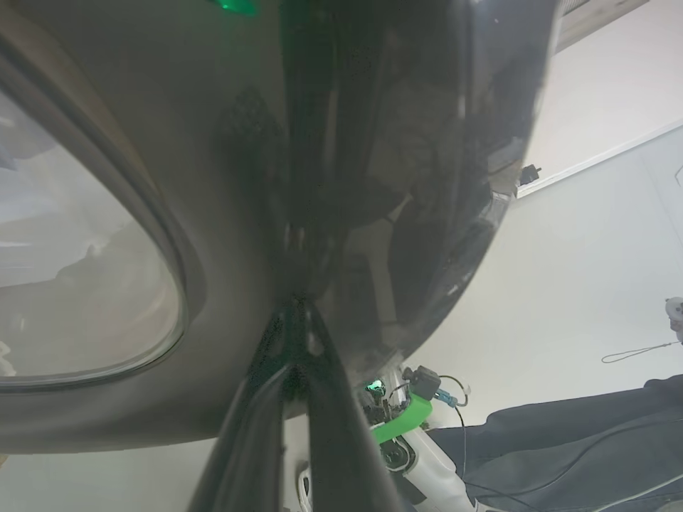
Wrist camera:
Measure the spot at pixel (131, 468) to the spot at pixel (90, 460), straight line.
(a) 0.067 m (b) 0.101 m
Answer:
a
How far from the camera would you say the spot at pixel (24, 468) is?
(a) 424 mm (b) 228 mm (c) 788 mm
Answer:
a
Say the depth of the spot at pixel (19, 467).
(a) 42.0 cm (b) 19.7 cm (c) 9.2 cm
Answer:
a
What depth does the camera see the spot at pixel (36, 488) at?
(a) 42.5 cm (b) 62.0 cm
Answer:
a
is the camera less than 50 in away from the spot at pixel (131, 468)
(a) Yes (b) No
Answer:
a
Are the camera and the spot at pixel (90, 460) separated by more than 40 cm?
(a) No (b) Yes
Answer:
b
